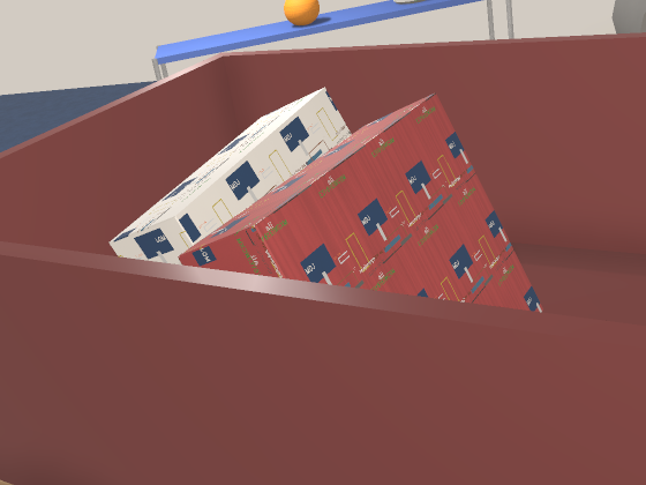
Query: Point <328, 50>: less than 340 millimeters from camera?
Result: No.
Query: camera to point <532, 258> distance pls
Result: Point <532, 258> has a depth from the camera of 693 millimeters.
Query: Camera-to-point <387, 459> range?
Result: The z-distance from the camera to point <387, 459> is 346 millimeters.
